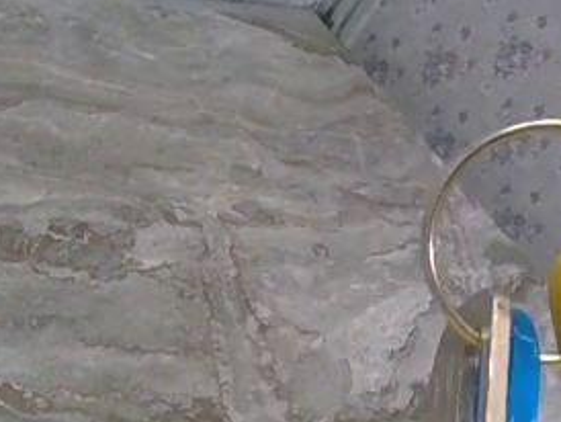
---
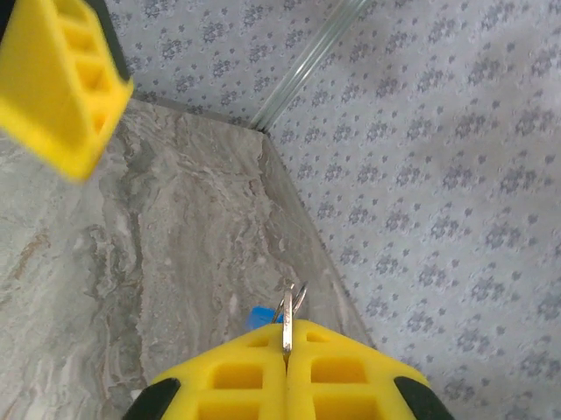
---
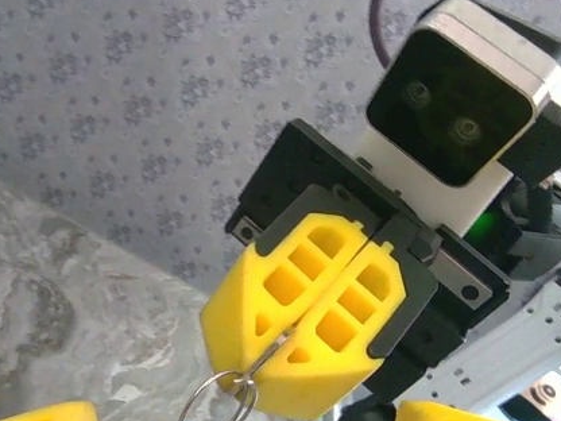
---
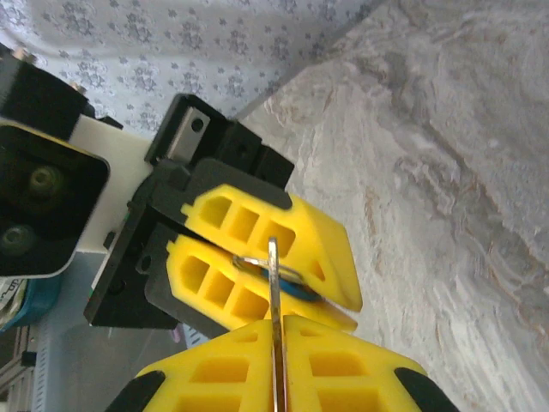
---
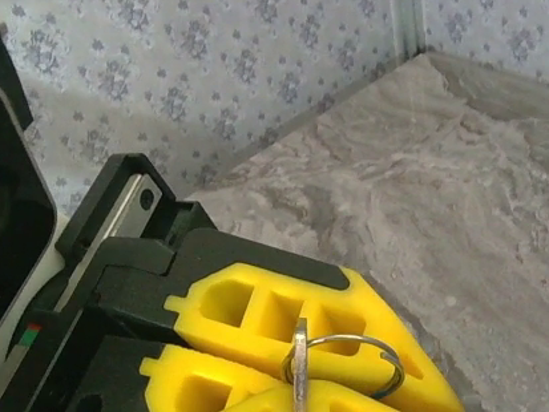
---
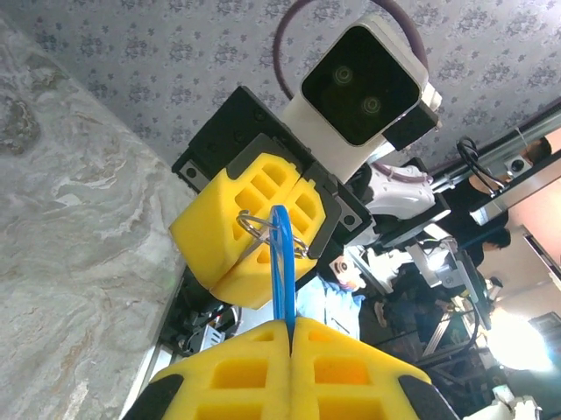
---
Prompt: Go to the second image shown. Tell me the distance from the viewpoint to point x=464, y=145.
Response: 56.9 centimeters

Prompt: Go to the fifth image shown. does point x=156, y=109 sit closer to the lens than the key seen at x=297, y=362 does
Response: nope

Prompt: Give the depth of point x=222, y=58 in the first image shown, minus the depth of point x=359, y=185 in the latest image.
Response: 35.2 centimeters

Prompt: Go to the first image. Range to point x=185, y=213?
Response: 53.5 centimeters

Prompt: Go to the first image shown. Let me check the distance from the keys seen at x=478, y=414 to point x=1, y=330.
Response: 37.3 centimeters

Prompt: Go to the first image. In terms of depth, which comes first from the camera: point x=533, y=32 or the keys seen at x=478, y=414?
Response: the keys seen at x=478, y=414

